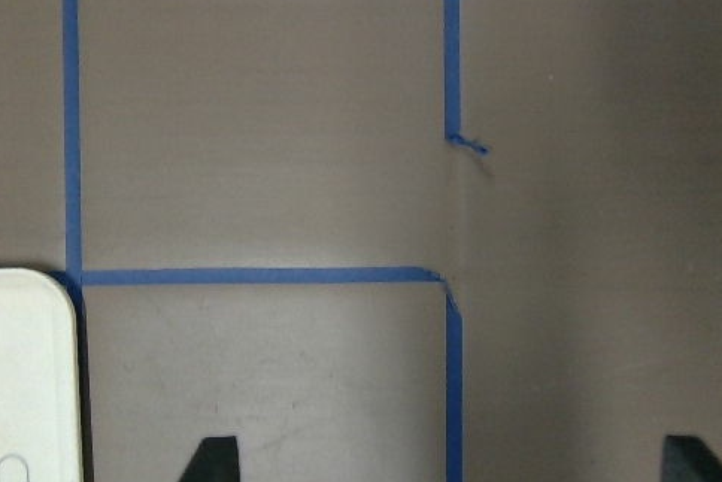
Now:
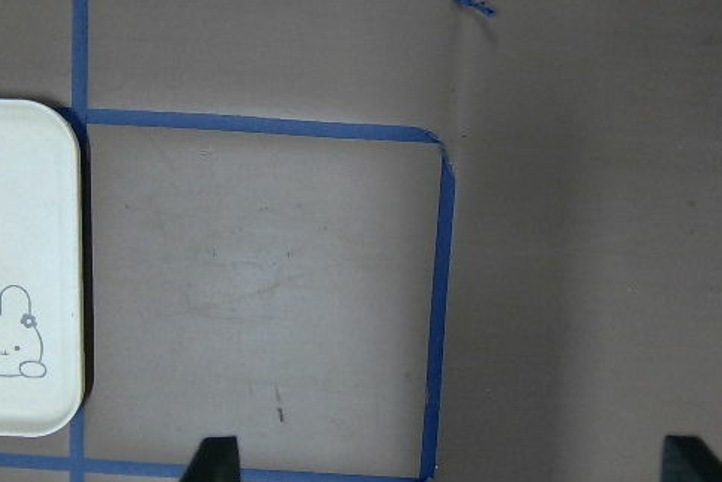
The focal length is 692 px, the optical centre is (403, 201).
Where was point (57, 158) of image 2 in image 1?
[51, 324]
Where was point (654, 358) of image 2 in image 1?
out of view
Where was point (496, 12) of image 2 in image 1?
[489, 149]
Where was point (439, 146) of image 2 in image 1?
[442, 284]
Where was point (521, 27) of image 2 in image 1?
[516, 160]
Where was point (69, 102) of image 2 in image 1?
[63, 266]
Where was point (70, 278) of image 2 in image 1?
[70, 445]
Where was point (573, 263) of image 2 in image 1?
[590, 396]
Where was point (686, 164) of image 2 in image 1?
[698, 286]
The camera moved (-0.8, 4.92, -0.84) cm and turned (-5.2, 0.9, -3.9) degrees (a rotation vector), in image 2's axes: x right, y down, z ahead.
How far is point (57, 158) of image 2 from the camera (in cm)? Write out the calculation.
Match in image 1: (51, 324)
Lens distortion: small
Corrected for the turn = (51, 324) rotated by (5.2, -0.9, 3.9) degrees = (36, 236)
Shift in y = 236 − 158 = 78 px
Pixels from centre = 236 − 201 = 35 px
Depth = (focal length × move down − pixels from centre × move ahead) / shift = (692 × 4.92 − 35 × (-0.84)) / 78 = (3404.64 − (-29.4)) / 78 = 3434.04 / 78 = 44.0 cm
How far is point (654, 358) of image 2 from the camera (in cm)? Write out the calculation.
Match in image 1: out of view, so can't triangulate
Depth by eye ≈ 46.3 cm
